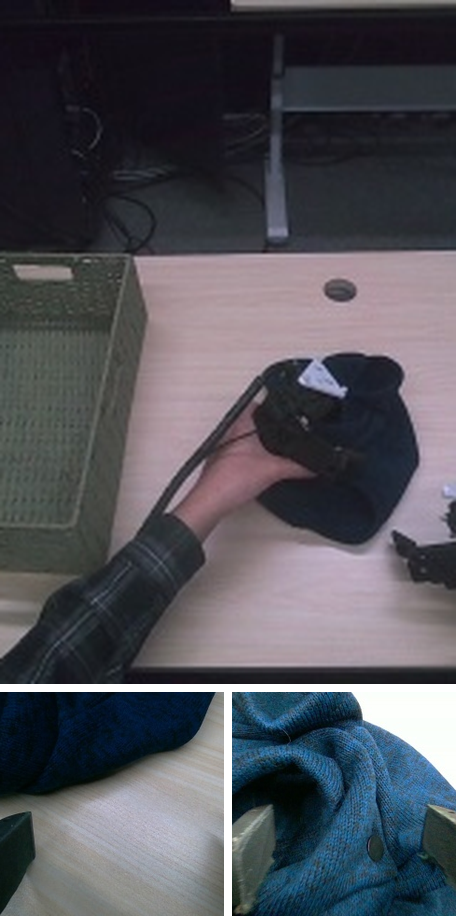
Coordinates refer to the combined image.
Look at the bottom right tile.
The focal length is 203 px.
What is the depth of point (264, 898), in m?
0.077
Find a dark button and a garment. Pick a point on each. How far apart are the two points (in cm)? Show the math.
Dark button: pixel (375, 847), depth ≈ 9.5 cm
Garment: pixel (320, 776), depth ≈ 9.0 cm
Difference in the image plane ≈ 4.1 cm
Depth difference = 9.5 - 9.0 = 0.5 cm
Distance = √(difference in the image plane² + depth difference²) = √(4.1² + 0.5²) = 4.1 cm
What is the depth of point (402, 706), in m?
0.211
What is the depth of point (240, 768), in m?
0.089
